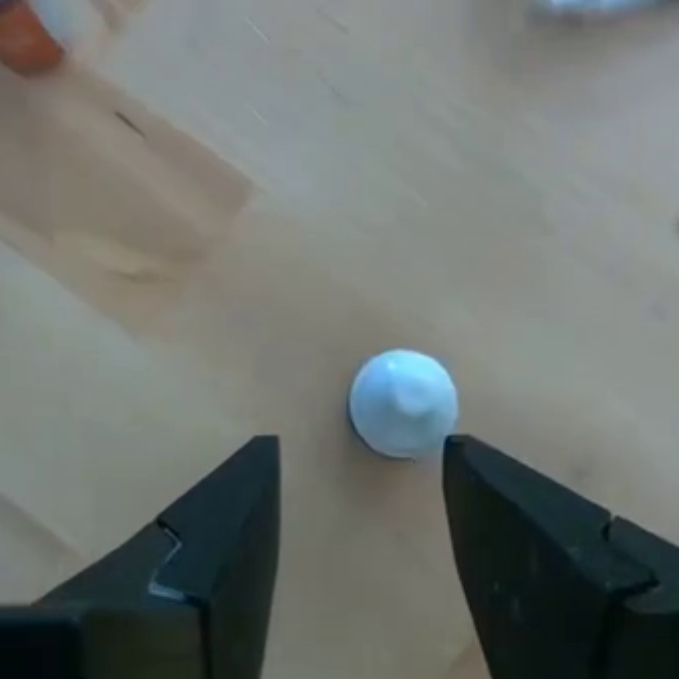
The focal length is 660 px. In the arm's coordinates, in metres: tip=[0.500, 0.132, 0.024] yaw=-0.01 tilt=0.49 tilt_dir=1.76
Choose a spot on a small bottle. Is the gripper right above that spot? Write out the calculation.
Small bottle: pixel (37, 43)
Spot straight below the gripper: (376, 466)
Error right in the image ≈ -0.074 m
Error up in the image ≈ 0.091 m
Image right, in the arm's axes = (cos(yaw), sin(yaw)) = (cos(-0.01), sin(-0.01)) = (1.000, -0.010)
Image up, in the arm's axes = (-sin(yaw), cos(yaw)) = (0.010, 1.000)
Move = error right · image right + error up · image up = -0.074 · (1.000, -0.010) + 0.091 · (0.010, 1.000) = (-0.073, 0.092) m
Target = tip + move = (0.500, 0.132) + (-0.073, 0.092) = (0.427, 0.224) m
Length of the move = √((-0.073)² + 0.092²) = 0.117 m
Lined up (within 0.02 m)? 0.117 ≥ 0.02, so no
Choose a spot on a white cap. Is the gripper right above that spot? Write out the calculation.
White cap: pixel (403, 399)
Spot straight below the gripper: (376, 466)
Error right in the image ≈ 0.005 m
Error up in the image ≈ 0.013 m
Image right, in the arm's axes = (cos(yaw), sin(yaw)) = (cos(-0.01), sin(-0.01)) = (1.000, -0.010)
Image up, in the arm's axes = (-sin(yaw), cos(yaw)) = (0.010, 1.000)
Move = error right · image right + error up · image up = 0.005 · (1.000, -0.010) + 0.013 · (0.010, 1.000) = (0.005, 0.013) m
Target = tip + move = (0.500, 0.132) + (0.005, 0.013) = (0.505, 0.145) m
Length of the move = √(0.005² + 0.013²) = 0.014 m
Lined up (within 0.02 m)? 0.014 < 0.02, so yes
